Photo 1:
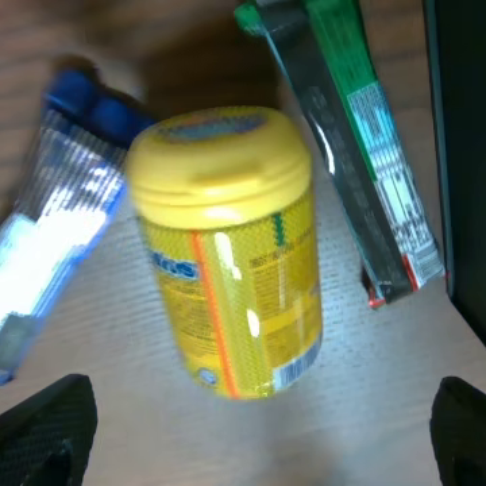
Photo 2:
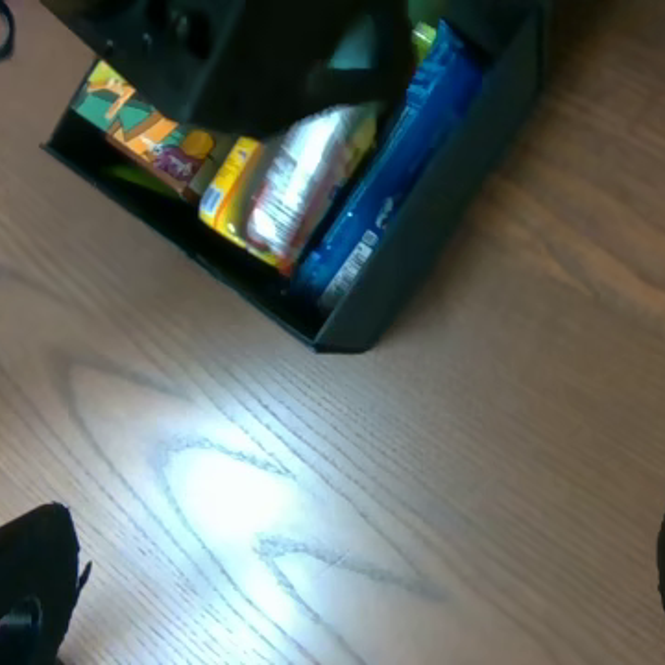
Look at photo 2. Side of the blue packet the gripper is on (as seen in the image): left
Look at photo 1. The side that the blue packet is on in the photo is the left.
